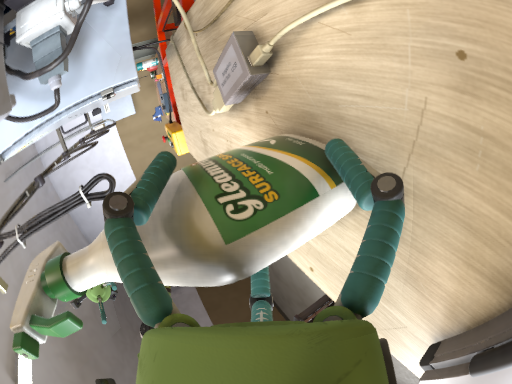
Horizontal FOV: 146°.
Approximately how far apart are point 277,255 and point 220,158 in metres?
0.076

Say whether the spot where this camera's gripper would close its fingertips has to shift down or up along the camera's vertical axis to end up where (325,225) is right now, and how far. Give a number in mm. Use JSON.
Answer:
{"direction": "down", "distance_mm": 21}

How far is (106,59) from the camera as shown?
0.933 feet

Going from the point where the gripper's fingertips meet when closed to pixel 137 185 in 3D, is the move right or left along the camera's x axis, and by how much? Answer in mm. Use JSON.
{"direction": "left", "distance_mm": 52}

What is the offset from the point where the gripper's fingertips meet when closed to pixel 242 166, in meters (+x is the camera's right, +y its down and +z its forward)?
(-0.006, -0.015, -0.010)

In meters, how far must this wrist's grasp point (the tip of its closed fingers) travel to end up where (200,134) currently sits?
0.394

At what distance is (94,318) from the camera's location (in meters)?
2.114

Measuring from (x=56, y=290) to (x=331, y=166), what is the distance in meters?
0.200

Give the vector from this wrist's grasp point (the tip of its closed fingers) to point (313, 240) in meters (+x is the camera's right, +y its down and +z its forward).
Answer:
(0.065, 0.054, 0.080)

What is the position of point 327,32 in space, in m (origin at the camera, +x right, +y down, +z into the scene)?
(0.045, -0.101, 0.093)

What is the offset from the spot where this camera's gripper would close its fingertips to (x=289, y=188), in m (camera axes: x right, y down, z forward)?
(0.019, -0.001, -0.026)

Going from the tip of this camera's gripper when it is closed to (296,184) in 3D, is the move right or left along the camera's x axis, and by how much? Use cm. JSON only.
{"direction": "right", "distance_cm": 2.4}

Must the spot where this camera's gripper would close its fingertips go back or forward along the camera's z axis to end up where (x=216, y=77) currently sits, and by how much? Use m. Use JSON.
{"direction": "forward", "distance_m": 0.080}

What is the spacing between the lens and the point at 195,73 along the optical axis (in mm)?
337

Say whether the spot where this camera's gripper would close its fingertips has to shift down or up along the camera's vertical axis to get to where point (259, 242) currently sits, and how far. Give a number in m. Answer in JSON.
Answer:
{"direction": "down", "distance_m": 0.025}

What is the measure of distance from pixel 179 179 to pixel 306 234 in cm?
8.4

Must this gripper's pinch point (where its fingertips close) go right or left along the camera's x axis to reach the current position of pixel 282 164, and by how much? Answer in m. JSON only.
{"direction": "right", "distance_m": 0.018}

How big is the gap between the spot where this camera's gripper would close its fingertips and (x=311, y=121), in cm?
7.2

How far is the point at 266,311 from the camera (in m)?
0.112

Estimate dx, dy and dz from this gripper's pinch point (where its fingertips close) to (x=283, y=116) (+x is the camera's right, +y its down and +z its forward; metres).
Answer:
(0.027, -0.068, 0.043)
